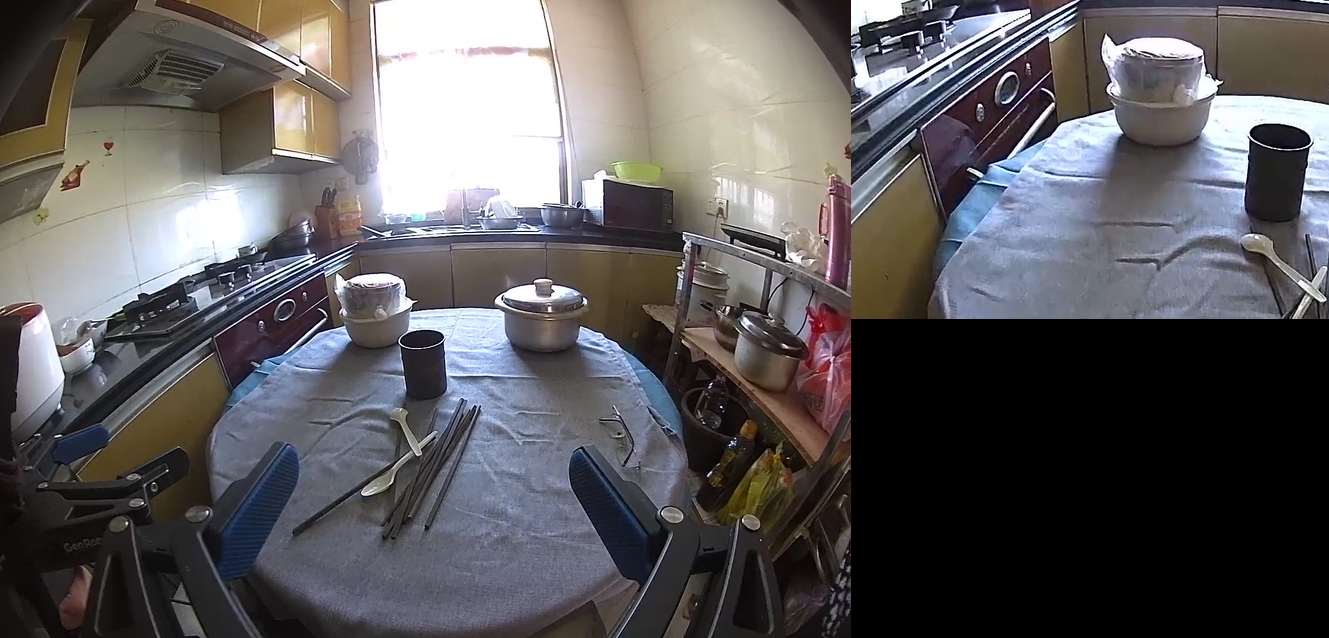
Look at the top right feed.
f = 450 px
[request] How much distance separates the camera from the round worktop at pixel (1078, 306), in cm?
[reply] 44.1
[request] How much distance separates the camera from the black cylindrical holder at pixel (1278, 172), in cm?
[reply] 51.0
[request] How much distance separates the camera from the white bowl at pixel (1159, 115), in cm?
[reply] 67.8
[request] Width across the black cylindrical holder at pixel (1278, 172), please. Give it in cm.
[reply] 7.0
